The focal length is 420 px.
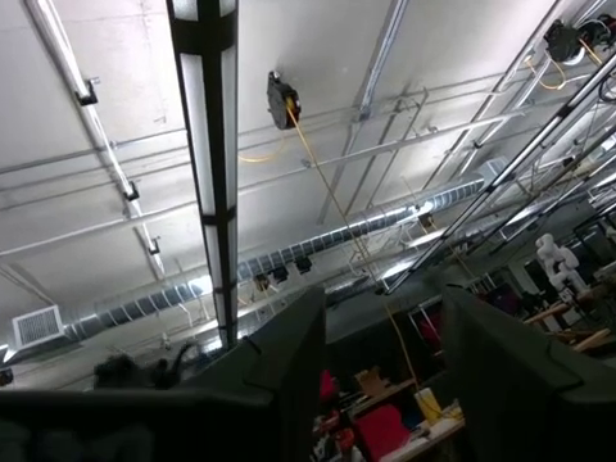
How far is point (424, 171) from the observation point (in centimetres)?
437.5

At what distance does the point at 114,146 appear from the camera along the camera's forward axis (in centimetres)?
248.9

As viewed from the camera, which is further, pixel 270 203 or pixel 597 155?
pixel 597 155

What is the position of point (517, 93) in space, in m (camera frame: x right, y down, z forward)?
(2.002, -1.317, 3.787)

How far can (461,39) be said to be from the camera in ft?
9.351

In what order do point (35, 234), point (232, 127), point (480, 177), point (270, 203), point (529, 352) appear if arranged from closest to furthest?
point (529, 352)
point (232, 127)
point (35, 234)
point (270, 203)
point (480, 177)

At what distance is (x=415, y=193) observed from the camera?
15.497 ft

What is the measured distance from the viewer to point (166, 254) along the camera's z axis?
3.698 metres

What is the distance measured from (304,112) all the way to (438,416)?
7.141ft

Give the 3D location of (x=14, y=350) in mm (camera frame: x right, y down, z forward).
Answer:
(-2208, 908, 3291)

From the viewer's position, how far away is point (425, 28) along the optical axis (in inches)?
103.27

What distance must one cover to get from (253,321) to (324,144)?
2.388m

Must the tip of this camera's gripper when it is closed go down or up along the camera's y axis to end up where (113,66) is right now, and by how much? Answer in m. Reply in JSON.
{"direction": "up", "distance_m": 0.812}

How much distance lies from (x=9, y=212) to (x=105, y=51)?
1.254 metres

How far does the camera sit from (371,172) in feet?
12.863

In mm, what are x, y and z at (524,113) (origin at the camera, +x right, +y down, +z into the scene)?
(2183, -1186, 4003)

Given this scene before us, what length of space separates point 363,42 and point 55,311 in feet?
10.151

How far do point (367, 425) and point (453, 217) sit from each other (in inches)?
135.37

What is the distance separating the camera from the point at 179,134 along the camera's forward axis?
2606 mm

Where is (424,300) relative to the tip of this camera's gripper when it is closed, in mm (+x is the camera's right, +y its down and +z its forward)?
(1415, 842, 4889)

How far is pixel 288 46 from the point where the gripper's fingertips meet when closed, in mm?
2473

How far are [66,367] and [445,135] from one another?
4262 millimetres

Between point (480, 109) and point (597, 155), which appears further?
point (597, 155)

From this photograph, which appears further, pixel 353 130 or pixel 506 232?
pixel 506 232

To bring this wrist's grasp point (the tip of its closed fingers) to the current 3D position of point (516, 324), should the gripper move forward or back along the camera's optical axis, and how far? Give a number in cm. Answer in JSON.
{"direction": "back", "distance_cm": 3.1}

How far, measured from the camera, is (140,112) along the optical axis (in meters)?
2.360

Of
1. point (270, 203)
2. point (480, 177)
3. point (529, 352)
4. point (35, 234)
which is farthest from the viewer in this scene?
point (480, 177)
